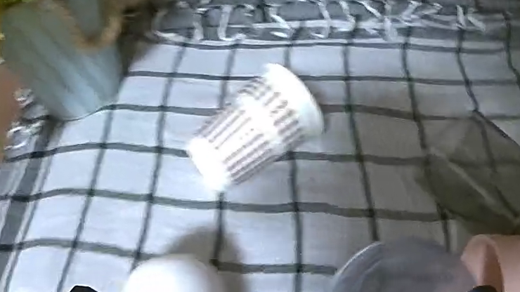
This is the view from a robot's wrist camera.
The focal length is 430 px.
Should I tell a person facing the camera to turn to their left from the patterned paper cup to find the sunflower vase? no
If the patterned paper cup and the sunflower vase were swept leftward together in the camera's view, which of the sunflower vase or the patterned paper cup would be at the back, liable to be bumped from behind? the patterned paper cup
